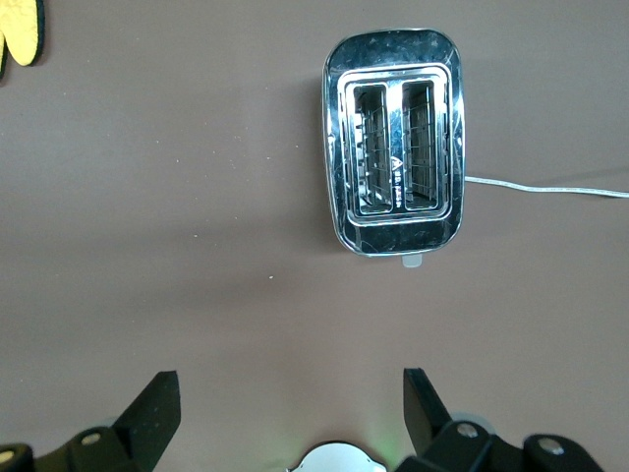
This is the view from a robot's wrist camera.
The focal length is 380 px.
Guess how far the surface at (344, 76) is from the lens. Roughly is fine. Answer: Close to 405 mm.
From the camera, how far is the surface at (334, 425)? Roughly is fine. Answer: 699 mm, roughly.
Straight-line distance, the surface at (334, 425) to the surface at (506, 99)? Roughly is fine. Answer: About 627 mm apart.
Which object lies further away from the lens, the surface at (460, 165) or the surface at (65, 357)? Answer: The surface at (65, 357) is further away.
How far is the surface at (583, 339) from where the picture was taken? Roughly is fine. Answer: Maybe 663 mm.
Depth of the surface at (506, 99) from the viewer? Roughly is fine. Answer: About 580 mm from the camera.
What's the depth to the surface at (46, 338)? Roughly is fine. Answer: That's 662 mm.
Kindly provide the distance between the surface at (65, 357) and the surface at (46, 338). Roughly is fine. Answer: 46 mm
